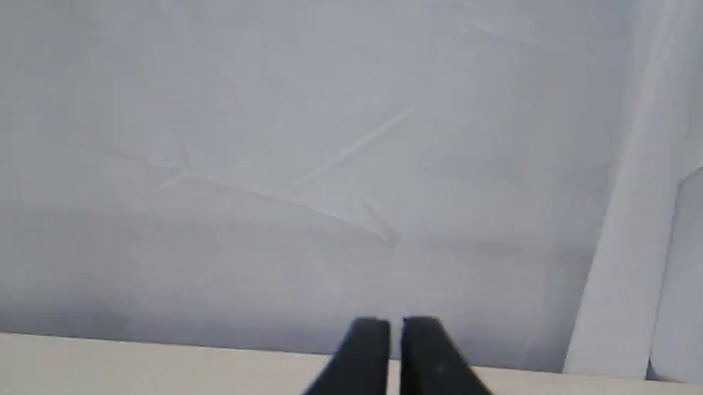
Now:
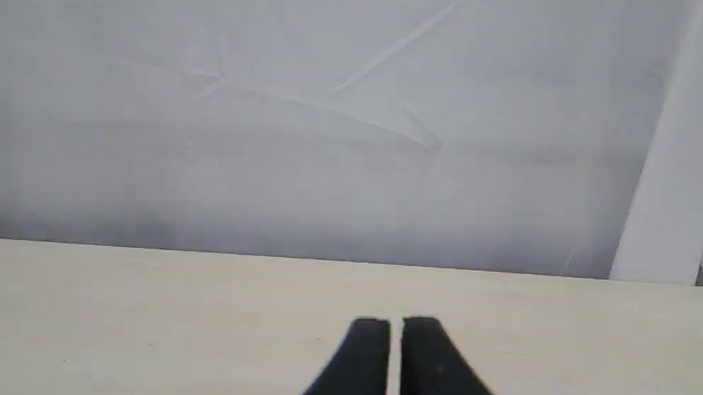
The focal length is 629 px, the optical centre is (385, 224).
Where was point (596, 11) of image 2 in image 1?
[543, 118]
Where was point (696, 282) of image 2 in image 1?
[646, 376]
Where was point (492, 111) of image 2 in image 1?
[448, 207]
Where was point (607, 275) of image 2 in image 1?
[561, 369]
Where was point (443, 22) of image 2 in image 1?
[401, 123]
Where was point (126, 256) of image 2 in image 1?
[75, 348]
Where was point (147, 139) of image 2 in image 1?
[105, 229]
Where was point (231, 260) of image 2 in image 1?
[185, 353]
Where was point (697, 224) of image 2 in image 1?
[645, 319]
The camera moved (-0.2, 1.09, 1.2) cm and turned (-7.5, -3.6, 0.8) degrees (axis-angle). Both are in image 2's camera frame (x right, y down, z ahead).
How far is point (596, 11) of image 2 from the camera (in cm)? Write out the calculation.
In image 1: (543, 118)
Lens distortion: small
Corrected for the turn = (543, 118) rotated by (7.5, 3.6, -0.8) degrees = (589, 25)
Parallax in y = 25 - 11 = 14 px
Pixels from centre = 25 - 224 = -199 px
Depth = (focal length × move down - pixels from centre × move ahead) / parallax = (629 × 1.09 - (-199) × 1.2) / 14 = (685.61 - (-238.8)) / 14 = 924.41 / 14 = 66.0 cm
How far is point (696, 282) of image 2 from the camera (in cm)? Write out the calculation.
In image 1: (646, 376)
Lens distortion: small
Corrected for the turn = (646, 376) rotated by (7.5, 3.6, -0.8) degrees = (689, 290)
Parallax in y = 290 - 282 = 8 px, too small to triangulate
Estimated depth ≈ 75.5 cm
